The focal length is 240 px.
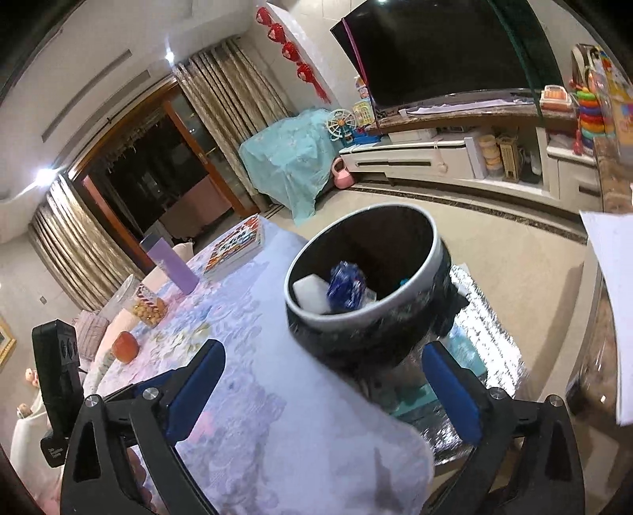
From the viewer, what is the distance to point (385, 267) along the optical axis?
380 millimetres

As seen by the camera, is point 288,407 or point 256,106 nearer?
point 288,407

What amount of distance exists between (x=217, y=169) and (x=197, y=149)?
36.2 cm

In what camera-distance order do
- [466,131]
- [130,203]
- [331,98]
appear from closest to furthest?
[466,131] < [331,98] < [130,203]

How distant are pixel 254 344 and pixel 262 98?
2901 mm

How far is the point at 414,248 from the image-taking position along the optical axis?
0.334 meters

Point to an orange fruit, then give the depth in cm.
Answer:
(126, 347), 48.6 cm

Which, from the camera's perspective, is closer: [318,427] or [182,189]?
[318,427]

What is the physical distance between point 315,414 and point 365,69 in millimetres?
1630

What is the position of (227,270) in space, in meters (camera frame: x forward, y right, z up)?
(0.526, -0.215, 0.003)

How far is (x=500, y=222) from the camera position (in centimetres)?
82.0

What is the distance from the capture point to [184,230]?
11.397 feet

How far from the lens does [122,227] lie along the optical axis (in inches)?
84.24

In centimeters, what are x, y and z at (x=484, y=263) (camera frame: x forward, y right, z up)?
(74.3, 58.8, 3.1)

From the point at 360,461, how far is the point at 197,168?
3831 mm

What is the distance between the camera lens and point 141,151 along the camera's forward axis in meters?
2.470

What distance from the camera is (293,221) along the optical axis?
2.018 m

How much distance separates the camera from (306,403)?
0.198 m
